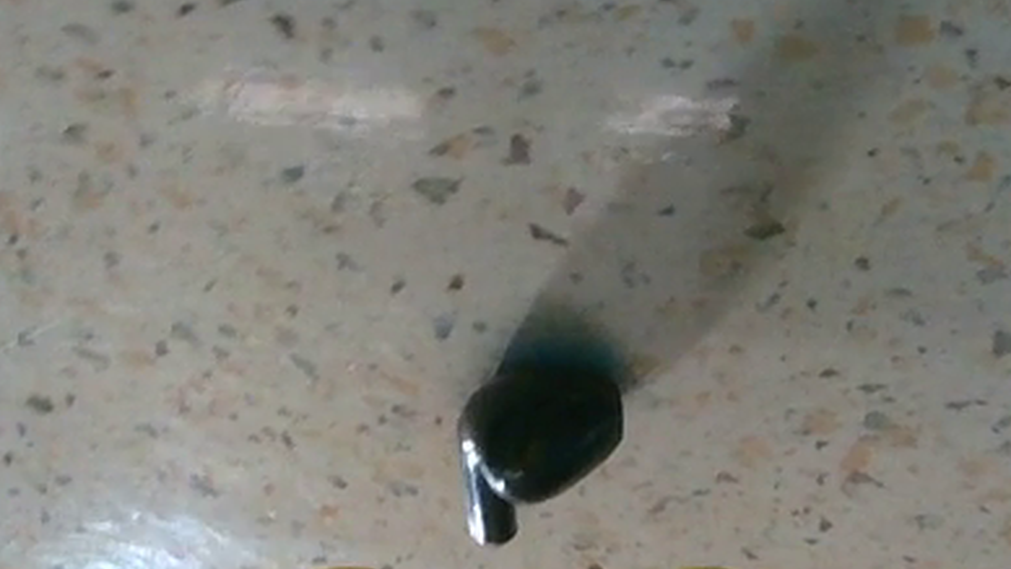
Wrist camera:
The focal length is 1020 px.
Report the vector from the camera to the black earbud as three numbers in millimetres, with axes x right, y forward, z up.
3, 107, -19
